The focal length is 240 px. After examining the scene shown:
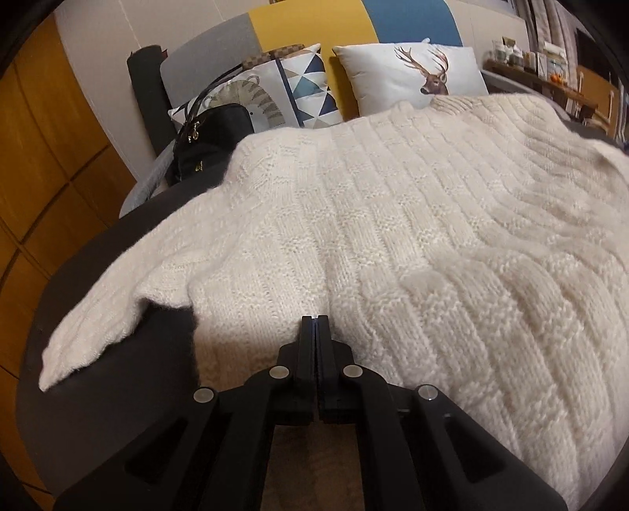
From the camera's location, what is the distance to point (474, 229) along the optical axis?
119mm

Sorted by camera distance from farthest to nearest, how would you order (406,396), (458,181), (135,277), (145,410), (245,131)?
1. (245,131)
2. (135,277)
3. (458,181)
4. (145,410)
5. (406,396)

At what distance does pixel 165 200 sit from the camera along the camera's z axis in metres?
0.292

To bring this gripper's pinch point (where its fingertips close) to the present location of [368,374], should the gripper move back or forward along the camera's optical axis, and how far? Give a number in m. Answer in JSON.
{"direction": "back", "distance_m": 0.055}

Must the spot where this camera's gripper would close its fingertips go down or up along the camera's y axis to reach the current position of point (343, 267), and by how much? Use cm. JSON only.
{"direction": "up", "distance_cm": 3.2}

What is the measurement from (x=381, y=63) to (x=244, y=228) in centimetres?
65.7

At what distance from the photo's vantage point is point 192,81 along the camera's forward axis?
1.833ft

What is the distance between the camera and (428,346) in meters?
0.086

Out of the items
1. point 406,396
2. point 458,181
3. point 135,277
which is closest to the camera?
point 406,396

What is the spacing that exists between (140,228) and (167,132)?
0.670 m

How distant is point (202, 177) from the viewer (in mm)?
293

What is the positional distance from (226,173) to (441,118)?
0.767ft

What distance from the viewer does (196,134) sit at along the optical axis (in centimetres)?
51.7

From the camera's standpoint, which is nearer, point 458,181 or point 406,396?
point 406,396

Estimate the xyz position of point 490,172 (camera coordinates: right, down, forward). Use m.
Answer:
(0.145, -0.072, 0.144)

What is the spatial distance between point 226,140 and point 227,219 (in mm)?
425

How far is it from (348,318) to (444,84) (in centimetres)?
75.5

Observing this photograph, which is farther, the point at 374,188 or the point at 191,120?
the point at 191,120

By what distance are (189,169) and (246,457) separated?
2.270 ft

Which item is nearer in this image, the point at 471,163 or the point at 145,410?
the point at 145,410

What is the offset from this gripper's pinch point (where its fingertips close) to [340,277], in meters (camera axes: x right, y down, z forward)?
(0.016, -0.027, -0.006)

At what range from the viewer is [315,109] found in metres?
0.553

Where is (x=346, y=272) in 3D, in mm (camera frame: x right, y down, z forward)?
(19, 6, 125)

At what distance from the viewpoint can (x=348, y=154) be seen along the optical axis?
0.646 ft

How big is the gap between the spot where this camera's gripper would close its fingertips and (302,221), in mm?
69

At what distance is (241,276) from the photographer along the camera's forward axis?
0.131 m

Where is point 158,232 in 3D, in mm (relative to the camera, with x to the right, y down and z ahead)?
(-158, -31, 215)
